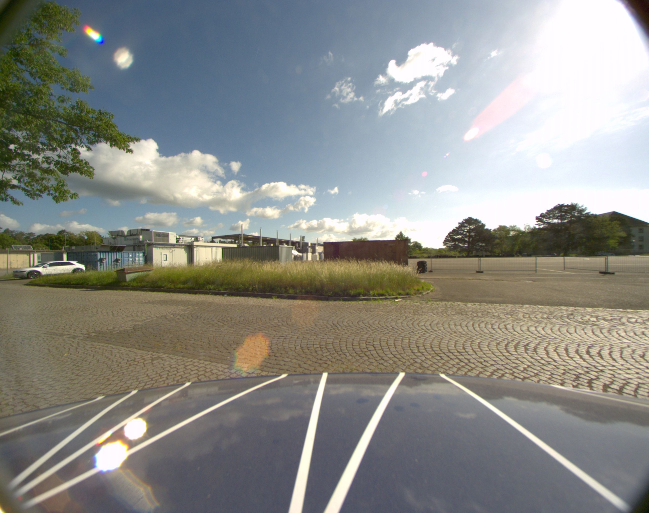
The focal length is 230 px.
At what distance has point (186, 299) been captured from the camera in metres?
10.1

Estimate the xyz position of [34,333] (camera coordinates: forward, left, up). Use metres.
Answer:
(5.50, 7.04, -1.80)

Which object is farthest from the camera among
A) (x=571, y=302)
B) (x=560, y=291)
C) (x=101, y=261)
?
(x=101, y=261)

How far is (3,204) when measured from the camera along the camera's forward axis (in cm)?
1076

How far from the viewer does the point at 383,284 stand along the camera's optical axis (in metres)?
9.67

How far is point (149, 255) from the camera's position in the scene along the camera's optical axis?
1246 inches

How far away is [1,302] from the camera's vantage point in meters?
9.92

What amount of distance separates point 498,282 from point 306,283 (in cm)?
1104

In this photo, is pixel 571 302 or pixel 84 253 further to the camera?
pixel 84 253

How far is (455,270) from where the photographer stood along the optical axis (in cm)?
2143

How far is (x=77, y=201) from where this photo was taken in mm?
12144

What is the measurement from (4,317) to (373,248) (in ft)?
53.8

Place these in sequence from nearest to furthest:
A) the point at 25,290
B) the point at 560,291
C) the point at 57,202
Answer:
the point at 560,291 < the point at 57,202 < the point at 25,290

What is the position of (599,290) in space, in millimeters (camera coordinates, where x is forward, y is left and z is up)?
(9687, -11628, -1356)

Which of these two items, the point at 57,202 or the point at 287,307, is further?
the point at 57,202

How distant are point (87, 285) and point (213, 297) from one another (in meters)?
10.9

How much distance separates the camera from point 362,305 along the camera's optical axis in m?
8.33

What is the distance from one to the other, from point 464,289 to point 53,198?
66.3 feet

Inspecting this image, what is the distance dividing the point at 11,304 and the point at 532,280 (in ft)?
84.7

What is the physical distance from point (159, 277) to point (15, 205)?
6.73 metres

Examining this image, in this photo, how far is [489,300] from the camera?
8359 millimetres

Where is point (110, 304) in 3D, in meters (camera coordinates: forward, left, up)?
(8.83, 8.33, -1.75)

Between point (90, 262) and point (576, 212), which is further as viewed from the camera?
point (576, 212)
